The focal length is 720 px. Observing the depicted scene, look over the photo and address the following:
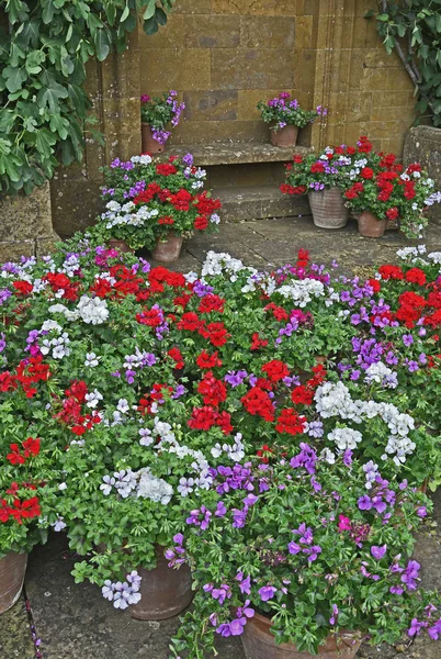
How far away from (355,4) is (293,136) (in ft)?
3.64

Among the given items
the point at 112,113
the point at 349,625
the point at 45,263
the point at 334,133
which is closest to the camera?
the point at 349,625

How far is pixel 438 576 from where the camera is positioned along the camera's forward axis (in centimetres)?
246

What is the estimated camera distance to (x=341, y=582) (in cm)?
186

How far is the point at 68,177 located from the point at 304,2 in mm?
2482

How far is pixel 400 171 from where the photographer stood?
217 inches

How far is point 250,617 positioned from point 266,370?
0.94 metres

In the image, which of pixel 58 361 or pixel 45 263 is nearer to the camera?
pixel 58 361

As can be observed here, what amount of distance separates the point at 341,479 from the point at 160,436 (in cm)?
60

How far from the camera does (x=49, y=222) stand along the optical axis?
14.9 feet

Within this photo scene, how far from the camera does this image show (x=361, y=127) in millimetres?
6121

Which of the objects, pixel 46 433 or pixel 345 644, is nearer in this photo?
pixel 345 644

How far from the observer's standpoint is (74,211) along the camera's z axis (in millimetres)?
5098

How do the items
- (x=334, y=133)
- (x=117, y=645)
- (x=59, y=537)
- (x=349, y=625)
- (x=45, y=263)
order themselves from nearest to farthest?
(x=349, y=625)
(x=117, y=645)
(x=59, y=537)
(x=45, y=263)
(x=334, y=133)

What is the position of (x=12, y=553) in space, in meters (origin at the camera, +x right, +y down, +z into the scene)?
(-0.64, 0.69, 2.21)

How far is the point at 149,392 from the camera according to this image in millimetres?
2789

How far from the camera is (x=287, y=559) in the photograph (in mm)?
1921

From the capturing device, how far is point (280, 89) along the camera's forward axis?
242 inches

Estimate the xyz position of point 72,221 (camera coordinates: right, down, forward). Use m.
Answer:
(-1.05, -0.77, 5.12)

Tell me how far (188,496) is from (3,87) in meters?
2.99

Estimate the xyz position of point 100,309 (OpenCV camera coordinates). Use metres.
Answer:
(-0.46, -0.08, 2.78)

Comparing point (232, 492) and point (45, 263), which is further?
point (45, 263)

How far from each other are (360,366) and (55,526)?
1.42 metres
